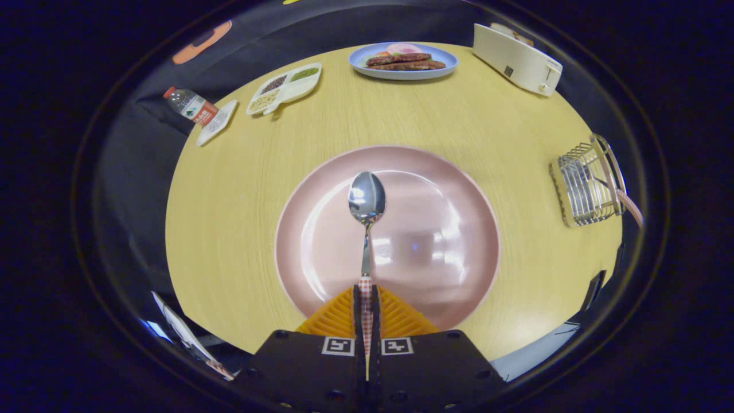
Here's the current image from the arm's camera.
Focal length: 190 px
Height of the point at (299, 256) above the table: 1.5 centimeters
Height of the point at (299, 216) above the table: 2.1 centimeters
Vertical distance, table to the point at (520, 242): 0.0 centimeters
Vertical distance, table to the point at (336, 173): 1.9 centimeters
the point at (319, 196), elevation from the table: 1.5 centimeters
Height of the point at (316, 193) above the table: 1.8 centimeters
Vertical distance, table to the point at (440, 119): 0.0 centimeters
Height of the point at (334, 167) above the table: 2.4 centimeters
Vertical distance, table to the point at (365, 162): 1.7 centimeters
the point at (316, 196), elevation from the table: 1.7 centimeters
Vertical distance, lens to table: 17.8 centimeters
